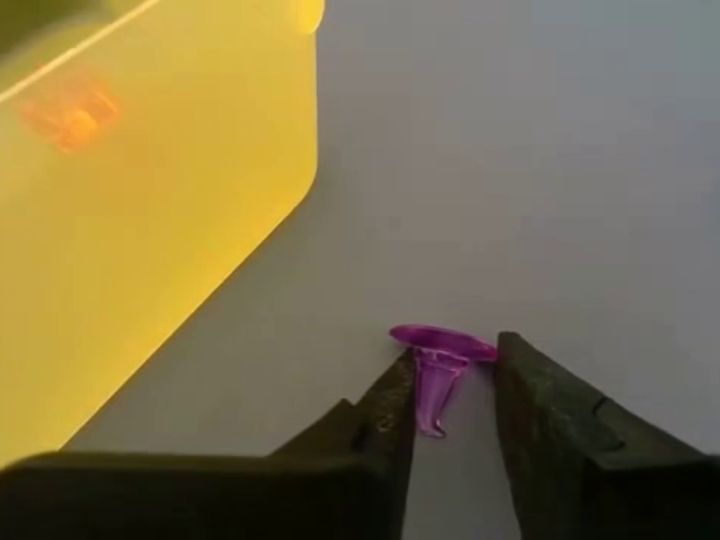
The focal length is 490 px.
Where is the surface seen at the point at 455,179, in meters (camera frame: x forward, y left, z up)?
(0.128, -0.026, 0.024)

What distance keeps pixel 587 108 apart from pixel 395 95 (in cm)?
5.5

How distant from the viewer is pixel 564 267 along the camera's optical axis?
11.6cm

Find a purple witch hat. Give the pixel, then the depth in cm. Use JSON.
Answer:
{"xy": [441, 368], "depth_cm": 10.8}

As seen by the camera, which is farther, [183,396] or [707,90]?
[707,90]

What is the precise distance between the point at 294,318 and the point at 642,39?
5.33 inches

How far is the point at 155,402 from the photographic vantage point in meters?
0.110

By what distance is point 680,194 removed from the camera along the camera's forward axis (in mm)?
121

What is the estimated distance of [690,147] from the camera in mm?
127

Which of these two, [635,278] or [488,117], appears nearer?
[635,278]

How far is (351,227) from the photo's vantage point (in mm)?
125

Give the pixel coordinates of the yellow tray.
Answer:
(90, 242)

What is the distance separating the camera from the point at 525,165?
0.128m

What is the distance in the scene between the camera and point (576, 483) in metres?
0.062

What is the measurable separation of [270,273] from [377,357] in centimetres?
3.4

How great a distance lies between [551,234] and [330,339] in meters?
0.061

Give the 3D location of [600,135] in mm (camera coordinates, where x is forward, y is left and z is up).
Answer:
(131, -67, 37)

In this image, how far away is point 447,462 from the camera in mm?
100

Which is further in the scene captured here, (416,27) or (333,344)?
(416,27)
